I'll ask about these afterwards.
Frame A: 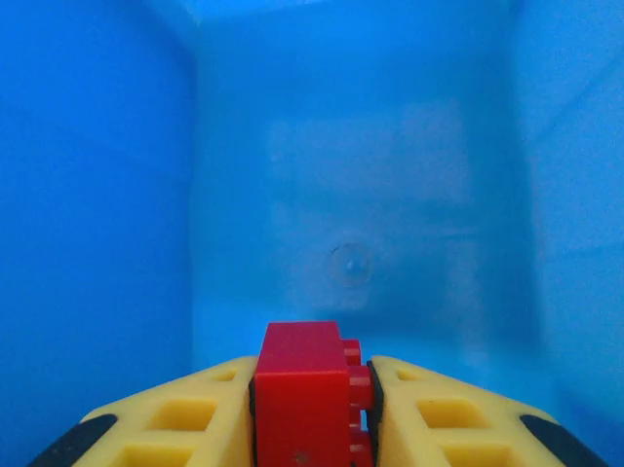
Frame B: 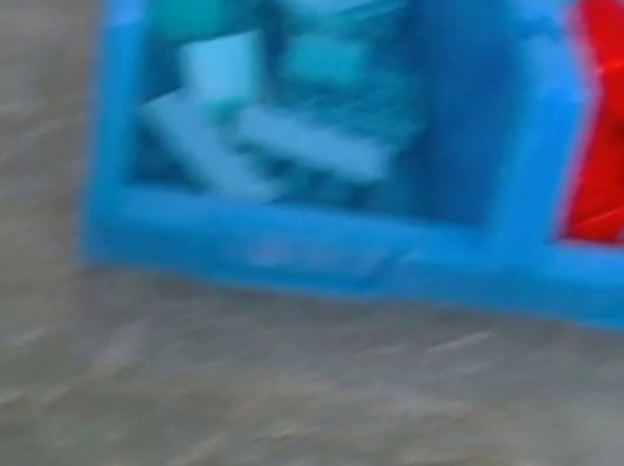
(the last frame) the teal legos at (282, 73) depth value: 38.6 cm.
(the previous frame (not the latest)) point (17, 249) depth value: 9.0 cm.
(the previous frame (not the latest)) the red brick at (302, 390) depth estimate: 7.4 cm.
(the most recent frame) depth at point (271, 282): 33.0 cm.
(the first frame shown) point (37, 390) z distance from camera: 9.3 cm.
